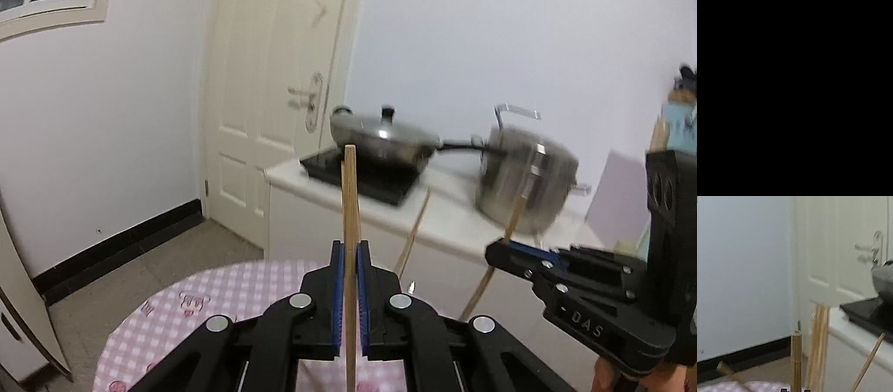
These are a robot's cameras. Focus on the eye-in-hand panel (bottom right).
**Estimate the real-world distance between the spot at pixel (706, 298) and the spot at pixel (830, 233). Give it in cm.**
94.9 cm.

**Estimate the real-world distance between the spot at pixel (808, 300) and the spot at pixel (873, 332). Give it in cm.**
114.6 cm.

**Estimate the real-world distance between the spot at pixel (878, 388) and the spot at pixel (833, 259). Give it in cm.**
98.1 cm.

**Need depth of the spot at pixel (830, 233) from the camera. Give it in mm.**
1352 mm.

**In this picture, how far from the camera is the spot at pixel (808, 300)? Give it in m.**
1.707 m.

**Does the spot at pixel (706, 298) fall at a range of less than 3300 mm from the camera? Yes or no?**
Yes.

